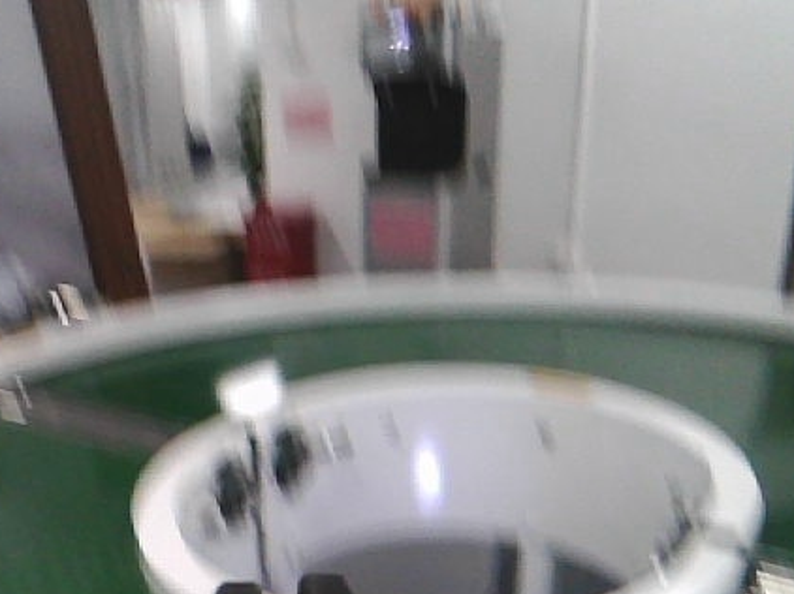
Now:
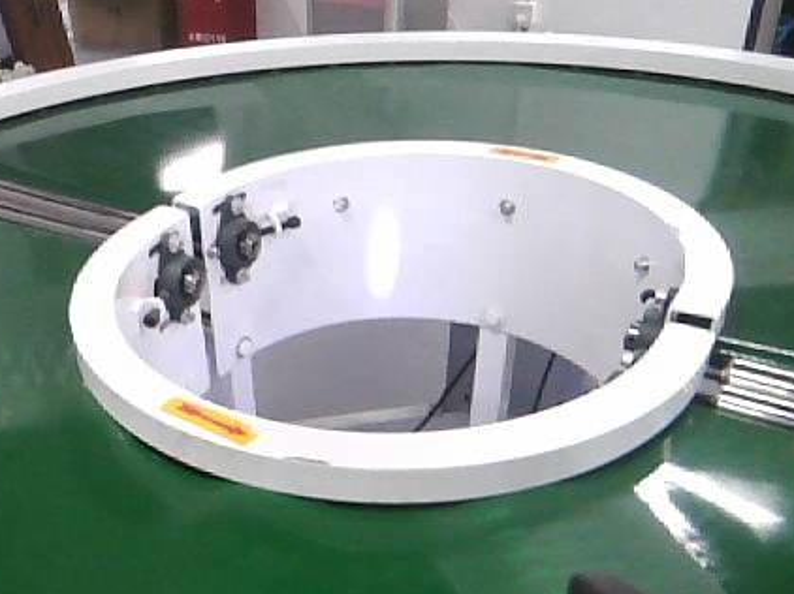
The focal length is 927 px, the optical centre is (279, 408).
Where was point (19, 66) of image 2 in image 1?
[101, 304]
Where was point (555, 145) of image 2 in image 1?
[591, 378]
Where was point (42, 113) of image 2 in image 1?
[120, 355]
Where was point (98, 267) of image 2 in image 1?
[161, 481]
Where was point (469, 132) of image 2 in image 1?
[509, 366]
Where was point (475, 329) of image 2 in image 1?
[522, 549]
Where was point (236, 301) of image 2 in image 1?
[290, 517]
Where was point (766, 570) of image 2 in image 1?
out of view
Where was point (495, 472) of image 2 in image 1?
out of view
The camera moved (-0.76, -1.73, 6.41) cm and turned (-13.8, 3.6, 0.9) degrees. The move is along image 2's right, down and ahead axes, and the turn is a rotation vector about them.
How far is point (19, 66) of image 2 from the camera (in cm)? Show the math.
Match in image 1: (101, 304)
Lens distortion: small
With the camera's turn undone = (101, 304) rotated by (13.8, -3.6, -0.9) degrees = (23, 67)
Disparity in x = 23 - 19 = 4 px, too small to triangulate
Depth by eye ≈ 180.0 cm
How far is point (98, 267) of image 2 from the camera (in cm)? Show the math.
Match in image 1: (161, 481)
Lens distortion: small
With the camera's turn undone = (161, 481) rotated by (13.8, -3.6, -0.9) degrees = (99, 258)
Disparity in y = 258 - 267 = -9 px, too small to triangulate
Depth by eye ≈ 88.1 cm
